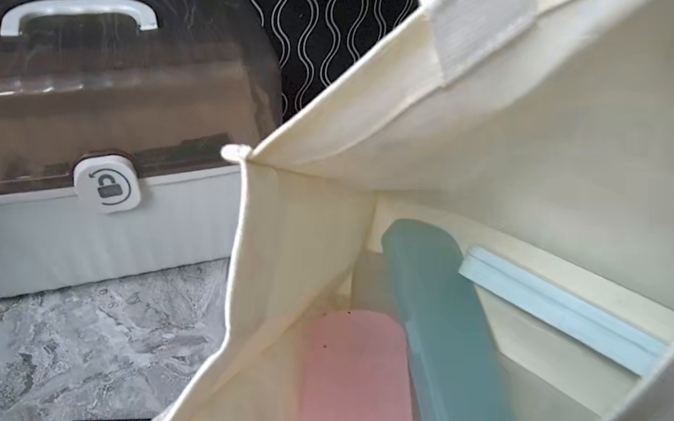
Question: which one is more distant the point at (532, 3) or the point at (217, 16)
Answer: the point at (217, 16)

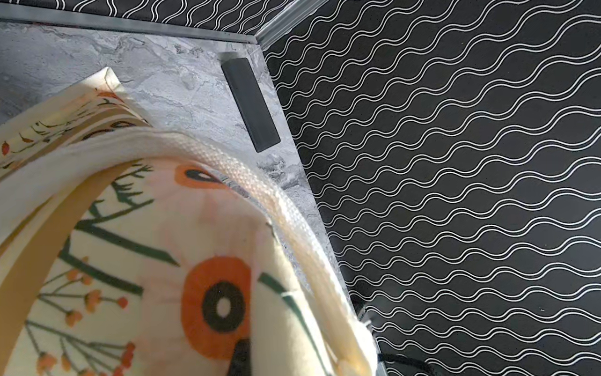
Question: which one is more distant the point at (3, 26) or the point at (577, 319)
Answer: the point at (577, 319)

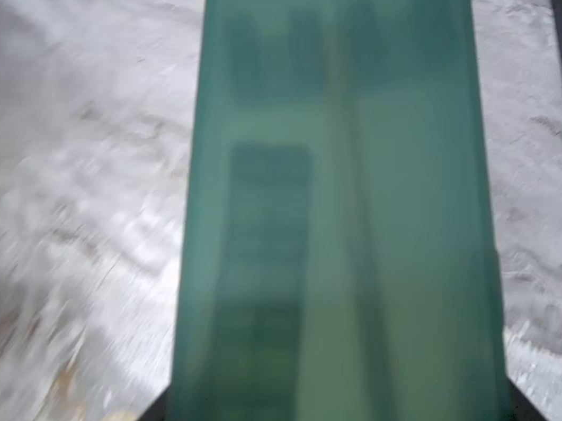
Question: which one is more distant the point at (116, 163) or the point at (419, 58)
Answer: the point at (116, 163)

